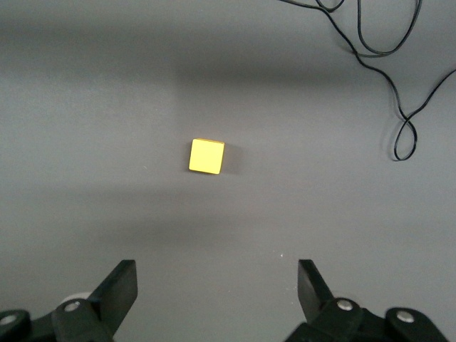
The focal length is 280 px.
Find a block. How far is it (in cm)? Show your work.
Position in the image: (206, 156)
Opposite edges: (204, 171), (209, 140)
Size in pixels = √((209 - 204)² + (171 - 140)²) = 31 px
Physical size ≈ 5.2 cm
Depth = focal length × physical size / size in pixels = 280 × 5.2 / 31 = 47.0 cm
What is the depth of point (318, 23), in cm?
46.0
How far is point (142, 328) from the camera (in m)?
0.548
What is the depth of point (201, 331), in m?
0.549
